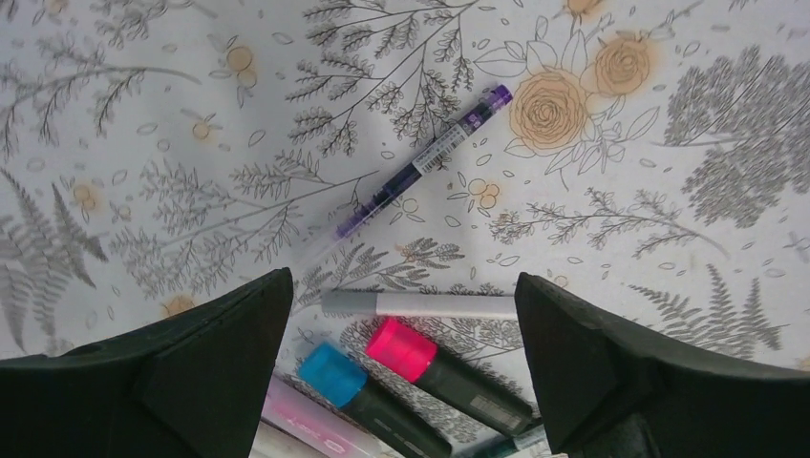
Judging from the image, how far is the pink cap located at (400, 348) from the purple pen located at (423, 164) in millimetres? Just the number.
100
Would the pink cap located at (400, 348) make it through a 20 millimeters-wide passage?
no
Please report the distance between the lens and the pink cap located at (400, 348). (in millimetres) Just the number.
224
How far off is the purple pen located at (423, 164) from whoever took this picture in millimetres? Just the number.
206
